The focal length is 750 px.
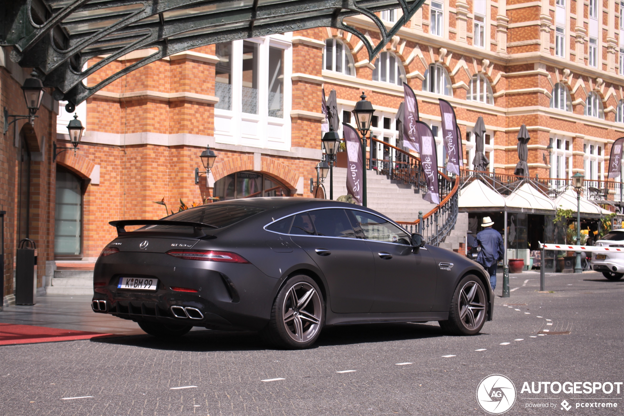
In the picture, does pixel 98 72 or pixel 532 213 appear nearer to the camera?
pixel 98 72

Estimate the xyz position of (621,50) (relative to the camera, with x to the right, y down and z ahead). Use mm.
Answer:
(19880, -10110, 48531)

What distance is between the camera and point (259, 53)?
20469mm

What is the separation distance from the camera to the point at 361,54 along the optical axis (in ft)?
108

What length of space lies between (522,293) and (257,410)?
13468 millimetres

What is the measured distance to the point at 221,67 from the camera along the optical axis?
19.9 metres

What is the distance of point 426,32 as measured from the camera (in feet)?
119

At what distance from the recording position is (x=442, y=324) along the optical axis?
8844 millimetres

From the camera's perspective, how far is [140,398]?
16.3 feet

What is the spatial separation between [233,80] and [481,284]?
12.4 metres

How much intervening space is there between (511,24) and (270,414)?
40.1m

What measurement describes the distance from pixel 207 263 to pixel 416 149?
16.7 meters

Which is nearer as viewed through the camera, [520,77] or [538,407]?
[538,407]

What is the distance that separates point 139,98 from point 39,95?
785 centimetres

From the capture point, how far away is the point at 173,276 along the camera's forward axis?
671 centimetres

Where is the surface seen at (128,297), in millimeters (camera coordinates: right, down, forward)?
(-1695, 831, 6977)

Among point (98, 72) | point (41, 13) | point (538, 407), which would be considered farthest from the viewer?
point (98, 72)

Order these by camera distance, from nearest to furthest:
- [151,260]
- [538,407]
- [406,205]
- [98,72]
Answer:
[538,407] → [151,260] → [98,72] → [406,205]

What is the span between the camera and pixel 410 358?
6.85 meters

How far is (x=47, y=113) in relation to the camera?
47.3ft

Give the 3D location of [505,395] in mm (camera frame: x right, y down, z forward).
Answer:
(1366, 1320, 5316)

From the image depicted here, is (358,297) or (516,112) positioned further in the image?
(516,112)

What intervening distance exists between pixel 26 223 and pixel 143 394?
9338mm
